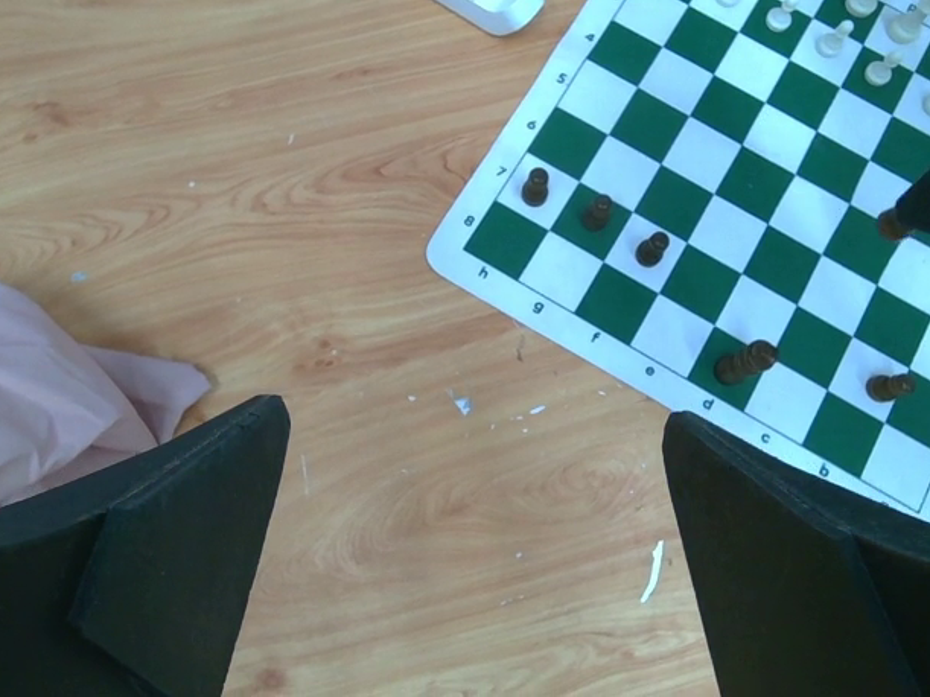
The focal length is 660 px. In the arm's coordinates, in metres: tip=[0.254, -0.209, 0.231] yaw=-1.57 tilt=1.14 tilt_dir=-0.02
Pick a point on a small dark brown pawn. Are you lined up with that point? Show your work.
Small dark brown pawn: pixel (752, 358)
Spot straight below the gripper: (458, 476)
Offset right in the picture: about 0.148 m
Offset up in the picture: about 0.060 m
Picture right, in the arm's axes = (cos(yaw), sin(yaw)) = (cos(-1.57), sin(-1.57)) = (0.001, -1.000)
Picture up, in the arm's axes = (-sin(yaw), cos(yaw)) = (1.000, 0.001)
Move = offset right * picture right + offset up * picture up = 0.148 * (0.001, -1.000) + 0.060 * (1.000, 0.001) = (0.060, -0.148) m
New position = tip + move = (0.254, -0.209) + (0.060, -0.148) = (0.314, -0.357) m
Distance to move = sqrt(0.060^2 + (-0.148)^2) = 0.160 m
Lined up (within 0.02 m)? 0.160 >= 0.02, so no
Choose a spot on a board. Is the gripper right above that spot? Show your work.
Board: pixel (690, 114)
Spot straight below the gripper: (458, 476)
Offset right in the picture: about 0.139 m
Offset up in the picture: about 0.225 m
Picture right, in the arm's axes = (cos(yaw), sin(yaw)) = (cos(-1.57), sin(-1.57)) = (0.001, -1.000)
Picture up, in the arm's axes = (-sin(yaw), cos(yaw)) = (1.000, 0.001)
Move = offset right * picture right + offset up * picture up = 0.139 * (0.001, -1.000) + 0.225 * (1.000, 0.001) = (0.225, -0.139) m
New position = tip + move = (0.254, -0.209) + (0.225, -0.139) = (0.479, -0.348) m
Distance to move = sqrt(0.225^2 + (-0.139)^2) = 0.264 m
Lined up (within 0.02 m)? 0.264 >= 0.02, so no
